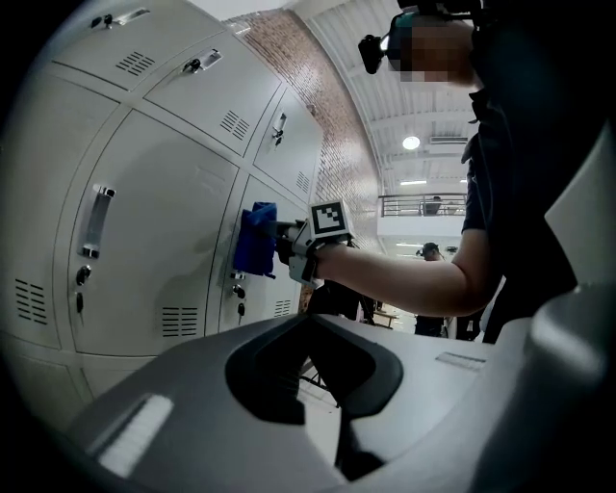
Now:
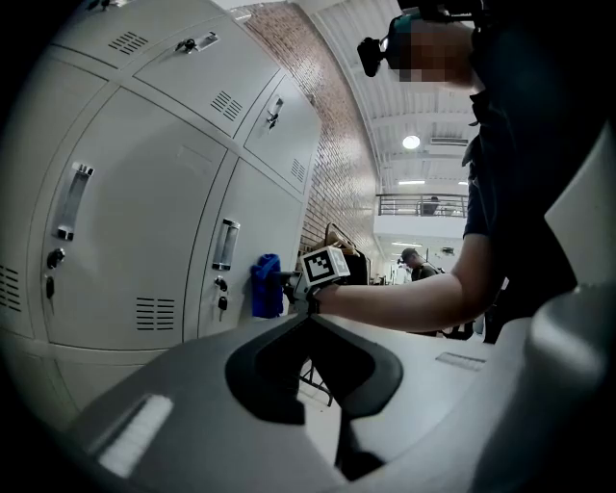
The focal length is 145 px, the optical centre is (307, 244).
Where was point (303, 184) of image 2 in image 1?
[308, 195]
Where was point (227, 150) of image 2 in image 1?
[238, 169]
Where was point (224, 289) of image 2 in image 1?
[242, 296]
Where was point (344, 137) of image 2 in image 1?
[344, 141]
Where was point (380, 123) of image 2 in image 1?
[380, 125]
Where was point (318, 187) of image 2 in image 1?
[321, 193]
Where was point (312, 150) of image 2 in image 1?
[315, 159]
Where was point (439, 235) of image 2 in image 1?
[443, 234]
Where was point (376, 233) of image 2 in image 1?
[380, 235]
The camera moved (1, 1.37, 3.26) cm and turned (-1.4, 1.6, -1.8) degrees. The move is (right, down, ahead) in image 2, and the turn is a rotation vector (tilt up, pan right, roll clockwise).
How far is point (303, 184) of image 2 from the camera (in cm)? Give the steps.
Match in image 1: (308, 195)
Lens distortion: small
With the camera's turn undone = (308, 195) rotated by (1.4, -1.6, 1.8) degrees = (306, 191)
Parallax in y = 191 − 184 = 7 px, too small to triangulate
Depth ≈ 50.4 cm
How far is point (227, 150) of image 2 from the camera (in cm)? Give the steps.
Match in image 1: (238, 169)
Lens distortion: too large to triangulate
Depth ≈ 25.8 cm
